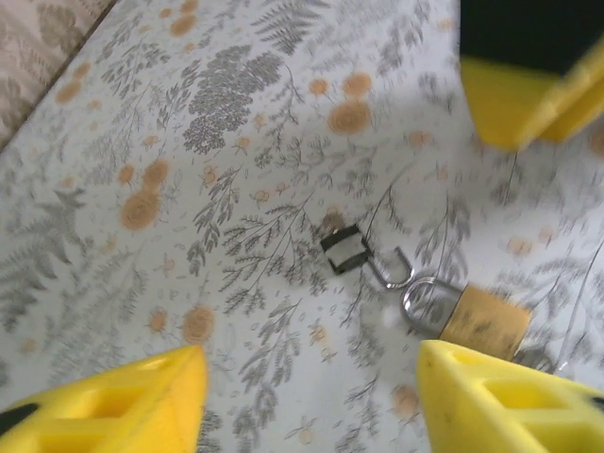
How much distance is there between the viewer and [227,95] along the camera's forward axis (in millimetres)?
398

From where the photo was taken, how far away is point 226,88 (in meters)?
0.405

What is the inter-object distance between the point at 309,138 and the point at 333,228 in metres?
0.098

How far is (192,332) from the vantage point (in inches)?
11.24

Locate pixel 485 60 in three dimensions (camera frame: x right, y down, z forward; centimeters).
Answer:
(5.9, -5.4, 11.8)

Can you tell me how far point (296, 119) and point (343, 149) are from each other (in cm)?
6.3

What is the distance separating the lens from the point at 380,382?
233 millimetres

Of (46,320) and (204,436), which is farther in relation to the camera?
(46,320)

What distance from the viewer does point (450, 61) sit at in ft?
1.086

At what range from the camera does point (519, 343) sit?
209 millimetres

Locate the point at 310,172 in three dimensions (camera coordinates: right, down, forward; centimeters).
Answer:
(0.5, -4.8, 32.1)

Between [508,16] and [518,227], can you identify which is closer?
[508,16]

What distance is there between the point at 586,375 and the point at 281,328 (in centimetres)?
18.6

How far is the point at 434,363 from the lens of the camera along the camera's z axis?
0.266 ft

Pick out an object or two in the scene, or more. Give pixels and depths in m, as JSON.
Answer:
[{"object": "key", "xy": [343, 249], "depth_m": 0.266}, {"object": "padlock", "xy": [483, 319], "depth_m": 0.217}]

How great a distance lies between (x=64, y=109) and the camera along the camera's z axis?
48.0cm

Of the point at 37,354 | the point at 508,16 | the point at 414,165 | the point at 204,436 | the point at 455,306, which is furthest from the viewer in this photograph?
the point at 37,354

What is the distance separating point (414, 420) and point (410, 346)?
4.3 cm
